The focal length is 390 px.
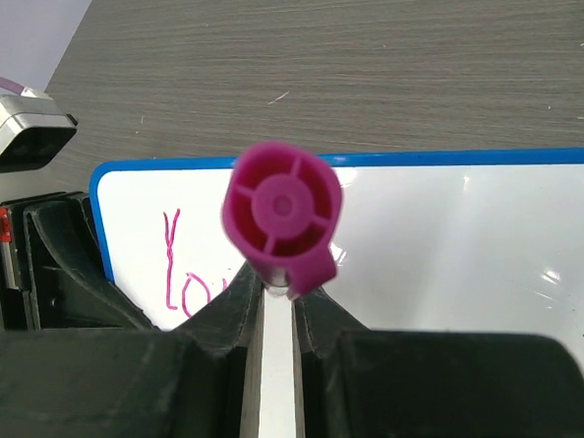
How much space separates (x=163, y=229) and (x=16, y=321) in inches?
4.15

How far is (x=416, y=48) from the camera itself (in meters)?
0.347

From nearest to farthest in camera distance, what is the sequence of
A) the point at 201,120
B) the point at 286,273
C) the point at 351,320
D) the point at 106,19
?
the point at 286,273
the point at 351,320
the point at 201,120
the point at 106,19

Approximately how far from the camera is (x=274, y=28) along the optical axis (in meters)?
0.425

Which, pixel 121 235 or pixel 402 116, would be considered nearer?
pixel 121 235

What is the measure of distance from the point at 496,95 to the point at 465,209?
7.70 inches

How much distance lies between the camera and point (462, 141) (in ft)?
0.998

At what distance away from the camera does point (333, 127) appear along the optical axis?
355 mm

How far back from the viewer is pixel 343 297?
0.608 ft

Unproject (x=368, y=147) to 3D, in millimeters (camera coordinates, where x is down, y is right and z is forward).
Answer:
(-62, 66, 335)

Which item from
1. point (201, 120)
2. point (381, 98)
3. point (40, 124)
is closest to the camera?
point (40, 124)

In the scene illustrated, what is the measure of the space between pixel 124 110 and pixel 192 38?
0.124m

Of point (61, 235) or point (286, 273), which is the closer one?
point (286, 273)

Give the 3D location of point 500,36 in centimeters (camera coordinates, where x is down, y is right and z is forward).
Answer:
(-15.0, 17.2, 31.9)

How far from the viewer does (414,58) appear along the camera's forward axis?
1.130 feet

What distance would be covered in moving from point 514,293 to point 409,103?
0.216m

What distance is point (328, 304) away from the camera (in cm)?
9.9

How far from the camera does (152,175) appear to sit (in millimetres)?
210

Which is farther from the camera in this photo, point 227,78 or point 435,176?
point 227,78

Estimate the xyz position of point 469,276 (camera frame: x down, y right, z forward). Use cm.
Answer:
(2.4, 7.6, 16.4)

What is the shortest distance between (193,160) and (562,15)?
0.311 meters

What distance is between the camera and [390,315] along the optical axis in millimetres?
179

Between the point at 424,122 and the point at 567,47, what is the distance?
0.115 m
